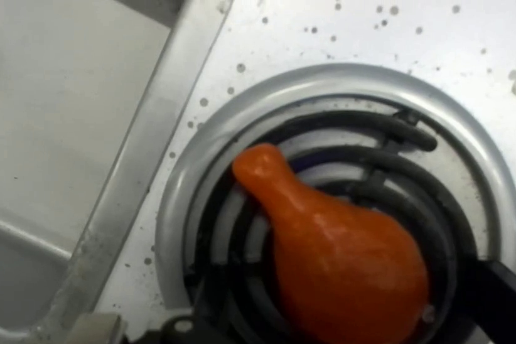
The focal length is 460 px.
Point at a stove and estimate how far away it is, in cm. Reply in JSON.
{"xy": [382, 143], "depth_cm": 15.5}
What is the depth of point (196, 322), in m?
0.11
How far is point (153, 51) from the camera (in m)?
0.23
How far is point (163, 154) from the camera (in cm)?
16.4
